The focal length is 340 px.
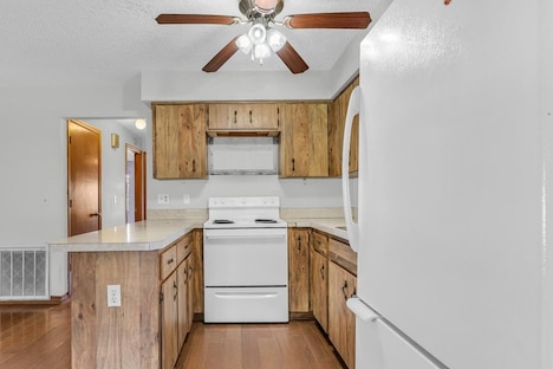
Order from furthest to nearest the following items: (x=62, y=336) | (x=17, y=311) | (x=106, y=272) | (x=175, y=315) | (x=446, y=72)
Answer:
(x=17, y=311) → (x=62, y=336) → (x=175, y=315) → (x=106, y=272) → (x=446, y=72)

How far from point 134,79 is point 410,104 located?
347 cm

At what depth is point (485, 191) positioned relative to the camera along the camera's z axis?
1.90 feet

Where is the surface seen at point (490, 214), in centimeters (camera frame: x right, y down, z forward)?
(33, 5, 57)

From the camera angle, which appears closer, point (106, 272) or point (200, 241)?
point (106, 272)

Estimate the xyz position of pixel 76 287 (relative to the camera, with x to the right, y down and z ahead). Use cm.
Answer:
(-103, 53, 163)

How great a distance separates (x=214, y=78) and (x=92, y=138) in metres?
2.02

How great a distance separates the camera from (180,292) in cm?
232

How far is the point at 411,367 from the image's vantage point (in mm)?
787

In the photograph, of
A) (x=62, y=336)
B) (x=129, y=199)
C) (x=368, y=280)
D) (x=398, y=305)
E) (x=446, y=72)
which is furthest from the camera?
(x=129, y=199)

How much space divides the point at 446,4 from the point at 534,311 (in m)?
0.53

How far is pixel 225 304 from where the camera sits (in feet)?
9.83

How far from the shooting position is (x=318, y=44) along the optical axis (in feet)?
9.75

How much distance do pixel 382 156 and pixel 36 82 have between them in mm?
3945

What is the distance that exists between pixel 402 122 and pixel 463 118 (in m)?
0.21

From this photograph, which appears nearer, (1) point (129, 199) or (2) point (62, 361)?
(2) point (62, 361)

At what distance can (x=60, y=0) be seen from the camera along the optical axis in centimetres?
211

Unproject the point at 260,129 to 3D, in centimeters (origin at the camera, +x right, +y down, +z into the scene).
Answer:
(-18, -55, 349)

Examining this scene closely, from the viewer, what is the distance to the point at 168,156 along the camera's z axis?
3.37 metres

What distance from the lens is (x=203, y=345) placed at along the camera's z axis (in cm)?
253

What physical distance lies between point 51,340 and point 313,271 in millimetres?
2277

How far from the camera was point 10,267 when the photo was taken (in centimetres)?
338
